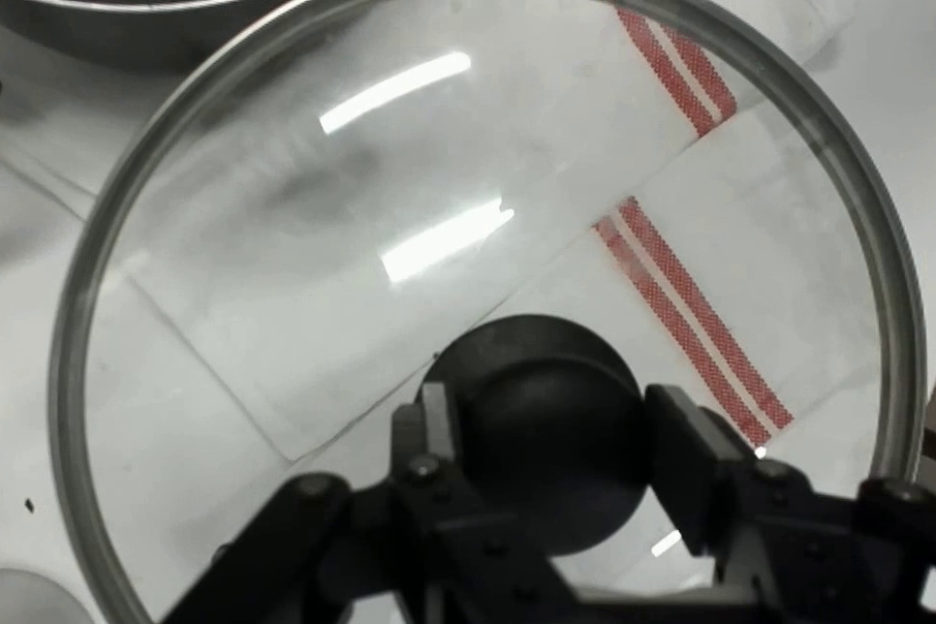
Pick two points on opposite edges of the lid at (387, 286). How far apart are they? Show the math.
Real size ≈ 23.6 cm
Opposite edges: (52, 358), (880, 181)
Apparent size = √((880 - 52)² + (358 - 181)²) = 847 px
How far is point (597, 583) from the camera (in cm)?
35.5
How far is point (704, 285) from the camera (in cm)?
34.7
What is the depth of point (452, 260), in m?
0.33
